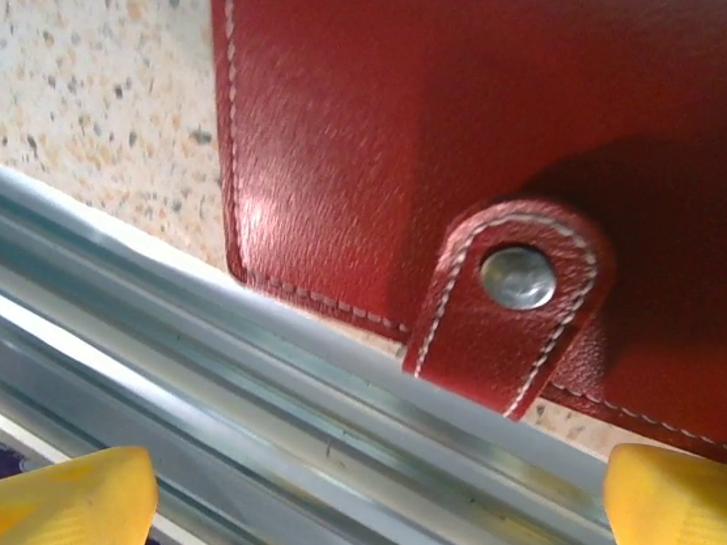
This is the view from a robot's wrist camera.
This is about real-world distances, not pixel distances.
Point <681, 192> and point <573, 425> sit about 5 centimetres from each other.
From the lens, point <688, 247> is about 7 centimetres away.
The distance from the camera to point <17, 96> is 13 centimetres.
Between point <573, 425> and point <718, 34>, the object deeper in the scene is point <573, 425>.
